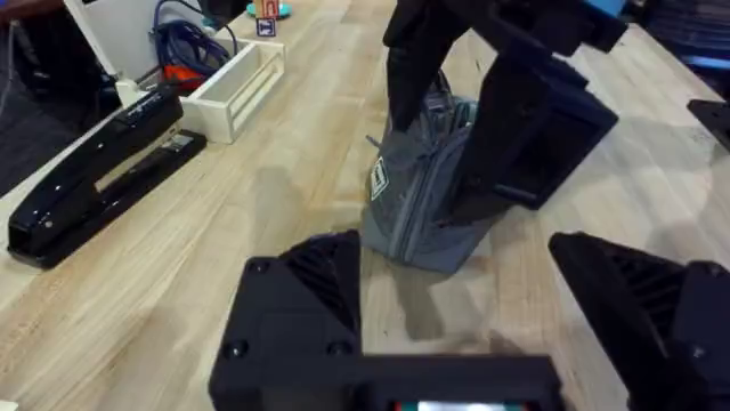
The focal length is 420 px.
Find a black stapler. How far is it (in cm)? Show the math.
Pixel: (138, 148)
Endpoints: (74, 150), (123, 211)
Size in the image = √((123 - 74)² + (211 - 150)²) = 78 px
True size ≈ 5.8 cm
Distance from the camera = focal length × true size / size in the image = 420 × 5.8 / 78 = 31.2 cm
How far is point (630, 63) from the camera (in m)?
0.68
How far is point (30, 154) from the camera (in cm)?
180.3
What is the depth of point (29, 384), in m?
0.23
